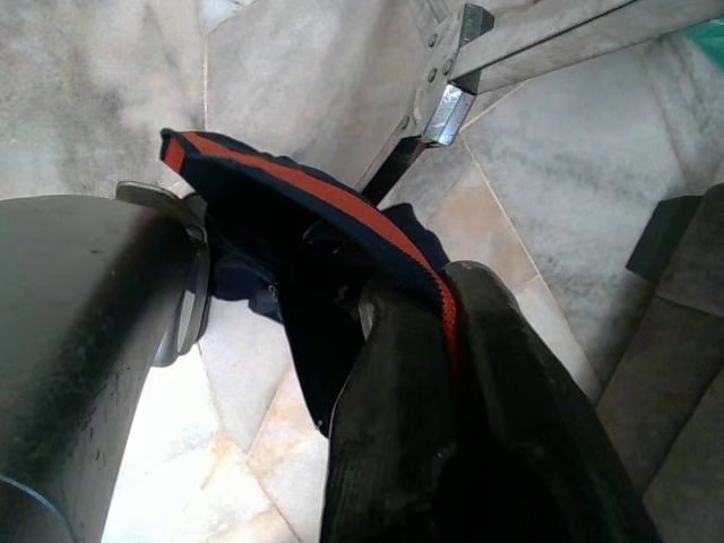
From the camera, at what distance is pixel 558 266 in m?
0.66

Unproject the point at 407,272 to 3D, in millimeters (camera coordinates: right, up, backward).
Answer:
(8, -2, -78)

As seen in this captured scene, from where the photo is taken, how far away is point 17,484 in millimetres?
98

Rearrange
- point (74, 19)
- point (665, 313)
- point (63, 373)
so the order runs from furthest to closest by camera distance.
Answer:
point (665, 313) → point (74, 19) → point (63, 373)

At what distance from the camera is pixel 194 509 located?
2.046 ft

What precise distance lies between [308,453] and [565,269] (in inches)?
17.85

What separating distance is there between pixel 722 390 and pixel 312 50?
555 millimetres

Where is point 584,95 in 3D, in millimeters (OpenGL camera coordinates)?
(292, 219, -603)

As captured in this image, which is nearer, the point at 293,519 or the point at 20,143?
the point at 20,143

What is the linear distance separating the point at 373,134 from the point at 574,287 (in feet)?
1.25

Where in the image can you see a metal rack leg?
(543, 34)

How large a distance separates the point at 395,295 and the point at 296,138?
1.560ft

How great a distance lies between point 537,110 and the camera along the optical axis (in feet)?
1.95

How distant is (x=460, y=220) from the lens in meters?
0.60

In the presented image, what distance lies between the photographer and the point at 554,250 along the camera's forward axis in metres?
0.65

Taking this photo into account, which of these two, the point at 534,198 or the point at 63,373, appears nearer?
the point at 63,373

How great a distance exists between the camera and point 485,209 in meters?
0.61

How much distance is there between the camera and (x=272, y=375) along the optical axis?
0.60m
